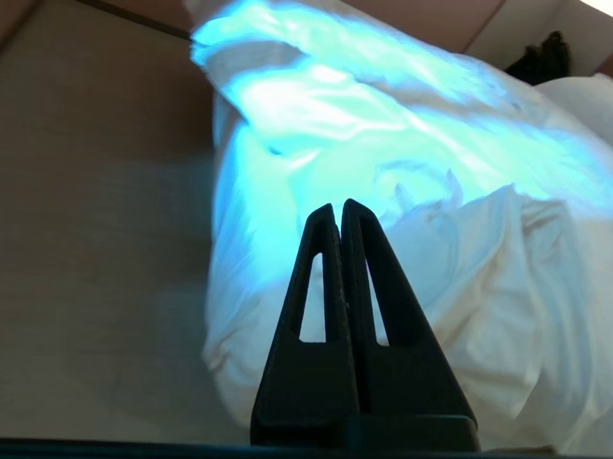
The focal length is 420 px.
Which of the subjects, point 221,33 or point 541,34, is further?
point 541,34

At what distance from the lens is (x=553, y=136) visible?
4.975ft

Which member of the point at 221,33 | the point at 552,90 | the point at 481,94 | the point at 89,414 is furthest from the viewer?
the point at 552,90

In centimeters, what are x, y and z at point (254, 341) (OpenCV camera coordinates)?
(-6.7, 14.3, 52.9)

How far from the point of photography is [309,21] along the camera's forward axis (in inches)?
48.85

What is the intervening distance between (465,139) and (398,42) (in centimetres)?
65.2

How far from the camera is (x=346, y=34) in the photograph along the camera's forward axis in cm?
131.3

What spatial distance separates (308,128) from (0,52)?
140.0 cm

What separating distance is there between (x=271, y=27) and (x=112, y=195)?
67.5 centimetres

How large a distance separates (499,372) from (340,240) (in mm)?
507

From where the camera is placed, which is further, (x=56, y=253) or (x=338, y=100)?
(x=56, y=253)

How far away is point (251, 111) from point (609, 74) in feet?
6.716

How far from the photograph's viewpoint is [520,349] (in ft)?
1.745

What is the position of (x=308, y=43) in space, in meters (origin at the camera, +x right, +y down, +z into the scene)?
(0.005, -0.507, 1.141)

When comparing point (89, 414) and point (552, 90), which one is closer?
point (89, 414)

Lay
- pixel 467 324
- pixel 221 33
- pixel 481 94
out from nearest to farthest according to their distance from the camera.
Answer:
pixel 467 324 → pixel 221 33 → pixel 481 94

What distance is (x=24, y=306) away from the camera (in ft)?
3.013

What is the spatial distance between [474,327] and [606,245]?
693 mm

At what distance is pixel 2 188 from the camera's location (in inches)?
43.32

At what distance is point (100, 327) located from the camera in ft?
3.171

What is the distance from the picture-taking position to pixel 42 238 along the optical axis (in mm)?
1055

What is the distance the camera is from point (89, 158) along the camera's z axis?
51.71 inches

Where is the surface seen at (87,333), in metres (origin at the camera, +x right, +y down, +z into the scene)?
(-0.503, 0.239, 0.945)
